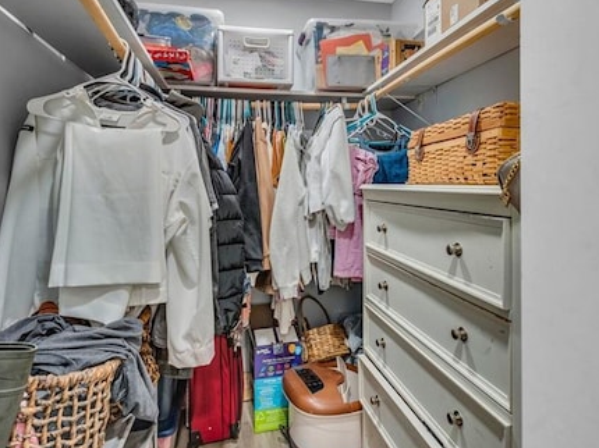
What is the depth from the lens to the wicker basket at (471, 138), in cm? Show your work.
Edges: (408, 146), (520, 146)
Real size parallel to the image plane ≈ 30.5 cm
Apparent size = 520 - 408 = 112 px
Focal length ≈ 330 px
Depth = focal length * real size / apparent size = 330 * 30.5 / 112 = 89.9 cm
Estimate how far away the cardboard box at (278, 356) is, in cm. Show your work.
Edges: (252, 353), (303, 353)
Real size parallel to the image plane ≈ 27.5 cm
Apparent size = 303 - 252 = 51 px
Depth = focal length * real size / apparent size = 330 * 27.5 / 51 = 177.9 cm
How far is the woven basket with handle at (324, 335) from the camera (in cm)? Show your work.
Edges: (308, 293), (323, 362)
Real size parallel to the image plane ≈ 38.6 cm
Apparent size = sqrt((323 - 308)^2 + (362 - 293)^2) = 71 px
Depth = focal length * real size / apparent size = 330 * 38.6 / 71 = 179.4 cm
